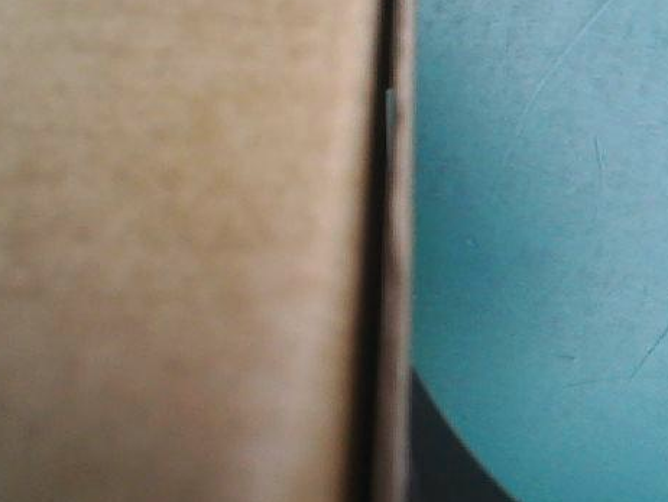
- How far back from the lens is the point at (x=587, y=369)? Give it in mm. Use a full sentence.
- Seen from the camera, the point at (x=587, y=369) lies at a depth of 225 millimetres.
- How far away does the point at (x=658, y=252) sit from the point where this was shot? Give it in mm. Use a full sentence.
- In camera coordinates, the point at (x=658, y=252) has a depth of 216 millimetres.
- Give the depth of the point at (x=424, y=133) relative to the camera. Give it in mm. Use a full sentence.
- The estimated depth of the point at (x=424, y=133) from the camera is 220 millimetres.
- What is the depth value of the point at (x=493, y=110)? Give it in mm. Use a full sentence.
- The z-distance from the camera to the point at (x=493, y=110) is 216 millimetres.
- Judge whether the point at (x=592, y=496) lies more than 300 millimetres away from the camera. Write 1 for yes and 0 for no.
- 0
- How much distance separates the camera from the point at (x=657, y=25)? Give it in mm. Use a full sentence.
- The point at (x=657, y=25) sits 206 millimetres from the camera.
- what depth is the point at (x=583, y=29) at
Give it in mm. Use a full sentence.
- The depth of the point at (x=583, y=29) is 209 millimetres.
